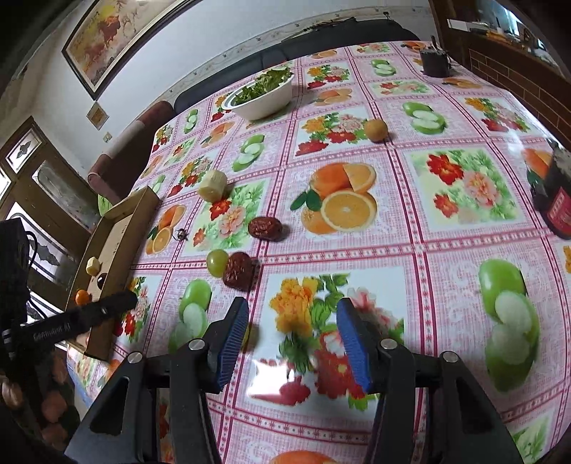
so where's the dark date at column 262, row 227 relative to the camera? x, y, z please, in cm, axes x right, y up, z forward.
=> (-2.4, 1.5, 18.1)
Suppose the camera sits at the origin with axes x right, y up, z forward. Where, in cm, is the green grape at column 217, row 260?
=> (-6.2, -1.2, 17.7)
